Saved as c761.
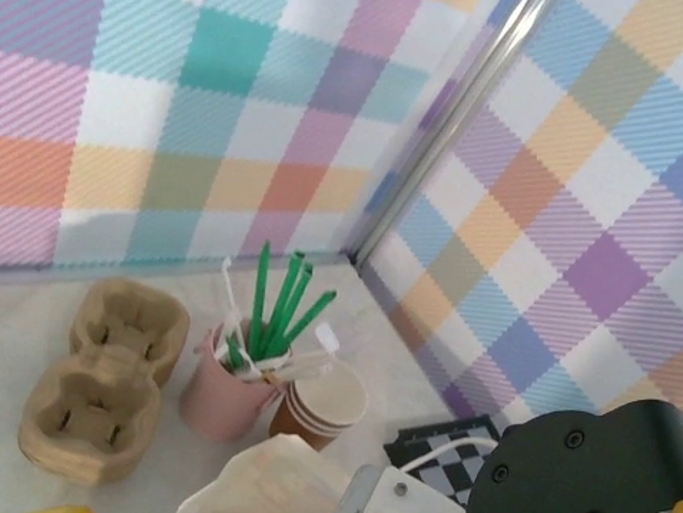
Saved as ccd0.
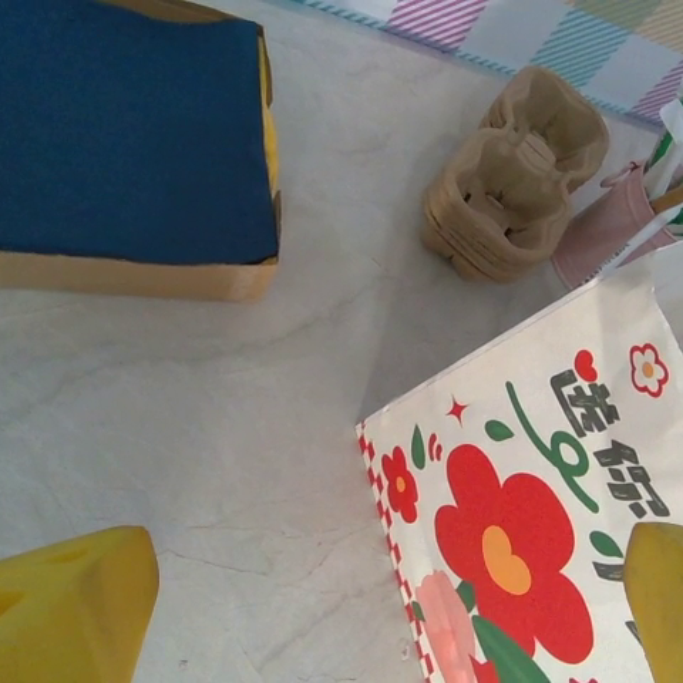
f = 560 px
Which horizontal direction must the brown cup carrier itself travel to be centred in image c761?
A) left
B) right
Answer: B) right
